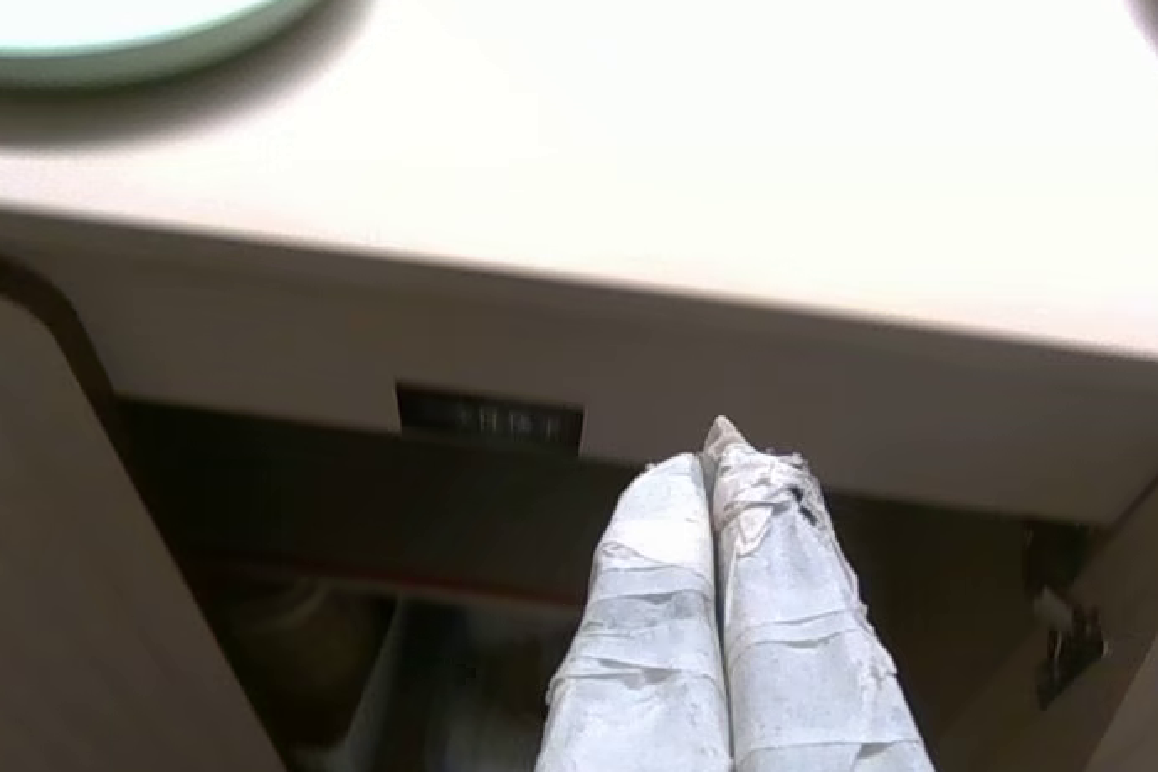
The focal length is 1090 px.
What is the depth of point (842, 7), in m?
0.392
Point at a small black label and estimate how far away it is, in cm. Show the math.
Position in the image: (463, 416)
Endpoints: (399, 408), (582, 432)
Size in the image = sqrt((582 - 399)^2 + (432 - 408)^2) = 185 px
Physical size ≈ 6.5 cm
Distance = focal length * physical size / size in the image = 1090 * 6.5 / 185 = 38.3 cm
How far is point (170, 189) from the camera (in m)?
0.319
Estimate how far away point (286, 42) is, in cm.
35.6
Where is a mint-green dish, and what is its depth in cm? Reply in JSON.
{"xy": [7, 9], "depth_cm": 35.1}
